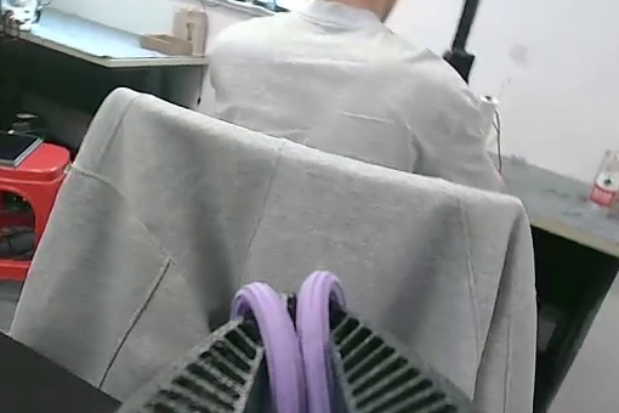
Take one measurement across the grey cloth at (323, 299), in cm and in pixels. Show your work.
Physical size ≈ 55.7 cm
Endpoints: (49, 223), (534, 359)
Size in the image = √((534 - 49)² + (359 - 223)²) = 504 px
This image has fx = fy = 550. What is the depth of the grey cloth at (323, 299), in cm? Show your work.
Distance = focal length × physical size / size in the image = 550 × 55.7 / 504 = 60.8 cm
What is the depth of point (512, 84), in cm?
189.4
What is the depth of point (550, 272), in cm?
159.4
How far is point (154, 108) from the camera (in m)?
0.56
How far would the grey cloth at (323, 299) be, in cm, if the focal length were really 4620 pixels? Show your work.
Distance = focal length × physical size / size in the image = 4620 × 55.7 / 504 = 510.6 cm
